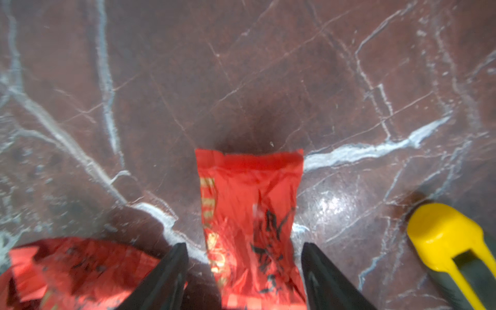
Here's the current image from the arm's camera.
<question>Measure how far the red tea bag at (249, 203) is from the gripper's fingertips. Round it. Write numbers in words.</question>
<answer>three centimetres</answer>
